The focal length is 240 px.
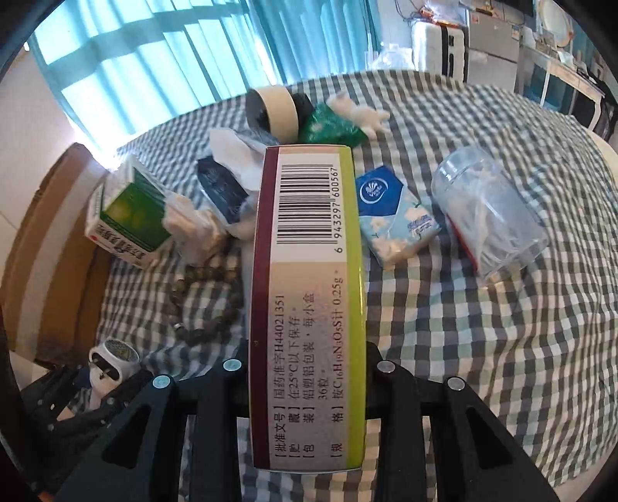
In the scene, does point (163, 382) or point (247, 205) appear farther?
point (247, 205)

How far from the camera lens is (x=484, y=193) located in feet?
0.398

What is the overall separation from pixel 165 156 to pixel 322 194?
14.13 inches

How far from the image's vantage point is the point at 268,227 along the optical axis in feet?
0.277

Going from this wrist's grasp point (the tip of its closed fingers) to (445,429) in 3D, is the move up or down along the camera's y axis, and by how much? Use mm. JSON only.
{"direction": "down", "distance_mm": 17}

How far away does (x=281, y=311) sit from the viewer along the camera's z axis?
7.5cm

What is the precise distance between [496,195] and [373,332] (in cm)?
12.4

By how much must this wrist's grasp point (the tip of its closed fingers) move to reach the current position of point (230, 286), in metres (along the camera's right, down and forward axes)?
(-0.064, -0.015, 0.055)

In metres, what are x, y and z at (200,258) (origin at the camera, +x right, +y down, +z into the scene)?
(-0.089, 0.000, 0.183)

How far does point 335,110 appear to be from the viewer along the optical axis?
20.2 cm

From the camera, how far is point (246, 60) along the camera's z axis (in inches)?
46.42

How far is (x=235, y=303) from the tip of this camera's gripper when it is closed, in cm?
7.5

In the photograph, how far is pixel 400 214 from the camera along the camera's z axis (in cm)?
15.2

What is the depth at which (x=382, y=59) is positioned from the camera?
1.015 metres

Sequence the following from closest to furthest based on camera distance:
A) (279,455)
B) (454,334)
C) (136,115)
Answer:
(279,455) < (454,334) < (136,115)

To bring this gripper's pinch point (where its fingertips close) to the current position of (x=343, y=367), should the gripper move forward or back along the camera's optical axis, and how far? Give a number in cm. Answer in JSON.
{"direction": "back", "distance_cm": 6.0}

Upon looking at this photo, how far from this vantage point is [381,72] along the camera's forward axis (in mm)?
261

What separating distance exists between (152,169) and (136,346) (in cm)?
28.1

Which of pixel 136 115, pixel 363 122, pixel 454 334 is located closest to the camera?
pixel 454 334

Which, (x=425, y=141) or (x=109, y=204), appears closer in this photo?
(x=109, y=204)

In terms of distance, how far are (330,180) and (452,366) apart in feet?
0.420

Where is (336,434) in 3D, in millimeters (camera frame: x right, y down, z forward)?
(9, 55, 60)

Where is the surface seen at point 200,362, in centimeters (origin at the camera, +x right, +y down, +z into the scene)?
(-8.5, 8.0, 16.0)

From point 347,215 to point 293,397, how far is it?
2.56 inches

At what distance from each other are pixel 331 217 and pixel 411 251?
9.3 cm

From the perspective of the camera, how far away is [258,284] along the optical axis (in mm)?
79

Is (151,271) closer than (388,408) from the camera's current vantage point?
No
